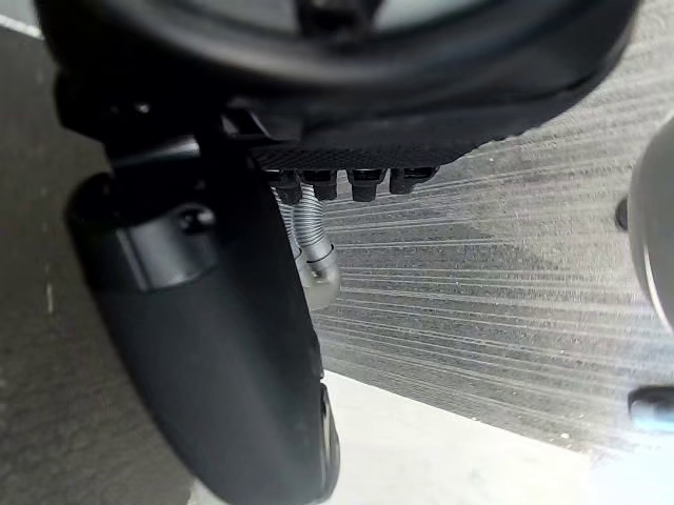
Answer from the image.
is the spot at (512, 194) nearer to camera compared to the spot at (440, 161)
No
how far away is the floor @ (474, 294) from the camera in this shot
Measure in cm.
65.8
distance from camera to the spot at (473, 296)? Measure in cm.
66.0
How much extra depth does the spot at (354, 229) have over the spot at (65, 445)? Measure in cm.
71.4
